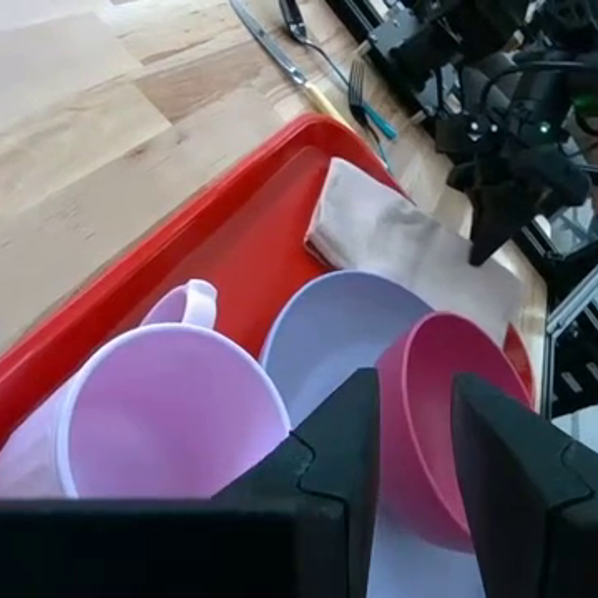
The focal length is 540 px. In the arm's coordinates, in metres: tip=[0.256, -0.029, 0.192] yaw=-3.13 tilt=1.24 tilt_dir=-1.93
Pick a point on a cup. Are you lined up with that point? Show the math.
Cup: at (163, 414)
Spot straight below the gripper: (48, 578)
Gap right in the image ≈ 0.013 m
Gap up in the image ≈ 0.066 m
Image right, in the arm's axes = (cos(yaw), sin(yaw)) = (cos(-3.13), sin(-3.13)) = (-1.000, -0.012)
Image up, in the arm's axes = (-sin(yaw), cos(yaw)) = (0.012, -1.000)
Move = gap right · image right + gap up · image up = 0.013 · (-1.000, -0.012) + 0.066 · (0.012, -1.000) = (-0.012, -0.066) m
Goal = tip + move = (0.256, -0.029) + (-0.012, -0.066) = (0.244, -0.095) m
Distance to move = √((-0.012)² + (-0.066)²) = 0.067 m
Lined up (within 0.02 m)? 0.067 ≥ 0.02, so no
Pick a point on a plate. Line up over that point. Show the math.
Plate: at (329, 333)
Spot straight below the gripper: (48, 578)
Gap right in the image ≈ 0.116 m
Gap up in the image ≈ 0.179 m
Image right, in the arm's axes = (cos(yaw), sin(yaw)) = (cos(-3.13), sin(-3.13)) = (-1.000, -0.012)
Image up, in the arm's axes = (-sin(yaw), cos(yaw)) = (0.012, -1.000)
Move = gap right · image right + gap up · image up = 0.116 · (-1.000, -0.012) + 0.179 · (0.012, -1.000) = (-0.114, -0.180) m
Goal = tip + move = (0.256, -0.029) + (-0.114, -0.180) = (0.142, -0.209) m
Distance to move = √((-0.114)² + (-0.180)²) = 0.213 m
Lined up already (within 0.02 m)? 0.213 ≥ 0.02, so no
